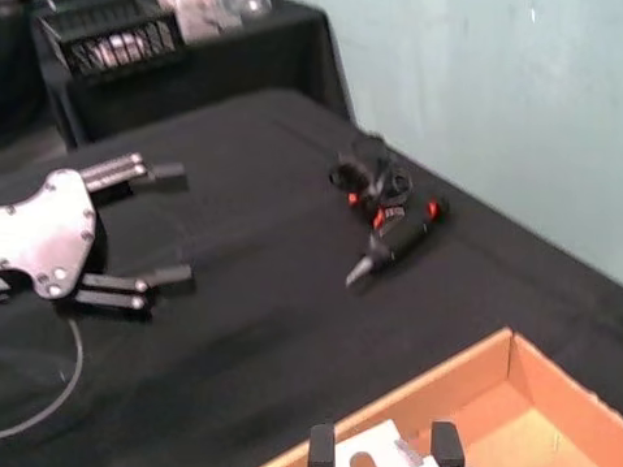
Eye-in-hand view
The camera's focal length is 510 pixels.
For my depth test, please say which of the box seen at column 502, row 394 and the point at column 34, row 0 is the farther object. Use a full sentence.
Of the box seen at column 502, row 394 and the point at column 34, row 0, the camera is farther from the point at column 34, row 0.

